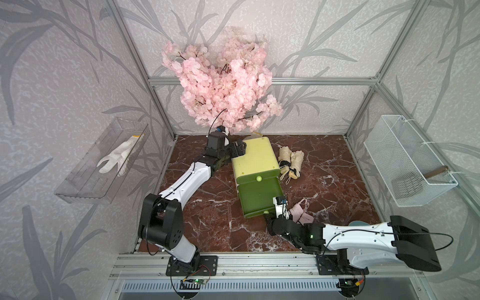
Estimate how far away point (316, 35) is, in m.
0.823
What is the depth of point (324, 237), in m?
0.547
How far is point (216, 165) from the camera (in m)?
0.642
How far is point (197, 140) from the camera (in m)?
1.210
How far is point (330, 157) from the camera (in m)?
1.124
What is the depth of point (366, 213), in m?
0.899
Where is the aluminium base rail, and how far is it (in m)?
(228, 266), 0.765 m
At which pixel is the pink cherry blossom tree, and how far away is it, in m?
(230, 88), 0.713 m
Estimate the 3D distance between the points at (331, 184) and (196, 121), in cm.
76.5
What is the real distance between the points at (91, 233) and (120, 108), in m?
0.498
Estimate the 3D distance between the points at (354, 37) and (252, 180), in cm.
78.9
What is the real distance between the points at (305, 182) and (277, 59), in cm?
65.2
